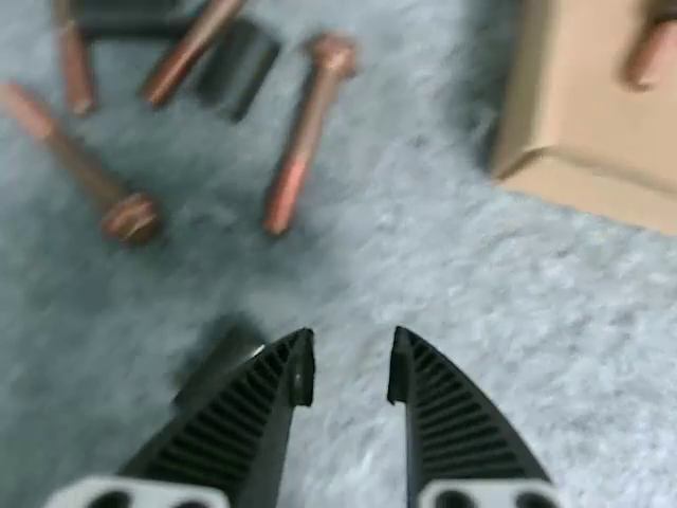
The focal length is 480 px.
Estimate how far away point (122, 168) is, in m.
0.171
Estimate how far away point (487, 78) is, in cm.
18.1
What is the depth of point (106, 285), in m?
0.167
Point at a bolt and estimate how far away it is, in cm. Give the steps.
Location: (306, 131)
Edges: (285, 230), (337, 34)
Span in pixels = √((337 − 285)² + (230 − 34)²) = 203 px
Actual span ≈ 7.1 cm
Distance from the camera = focal length × actual span ÷ span in pixels = 480 × 7.1 ÷ 203 = 16.8 cm
